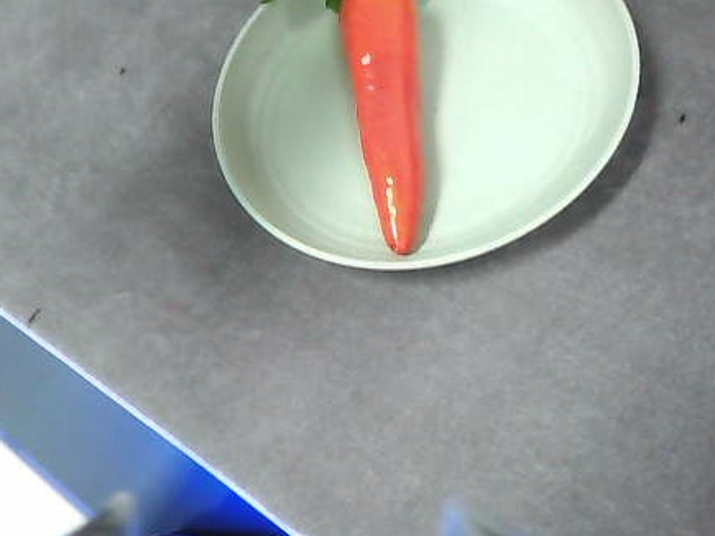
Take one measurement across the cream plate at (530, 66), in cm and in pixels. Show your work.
Real size ~ 18.9 cm
Edge pixels: (214, 127), (625, 127)
Size in pixels = 625 - 214 = 411 px
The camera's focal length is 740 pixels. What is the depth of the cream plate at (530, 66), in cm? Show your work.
Distance = focal length * real size / size in pixels = 740 * 18.9 / 411 = 34.0 cm
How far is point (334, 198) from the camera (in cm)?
36.8
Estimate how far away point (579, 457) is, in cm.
29.9
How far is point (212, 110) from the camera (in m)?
0.374
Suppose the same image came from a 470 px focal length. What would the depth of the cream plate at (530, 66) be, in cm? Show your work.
Distance = focal length * real size / size in pixels = 470 * 18.9 / 411 = 21.6 cm
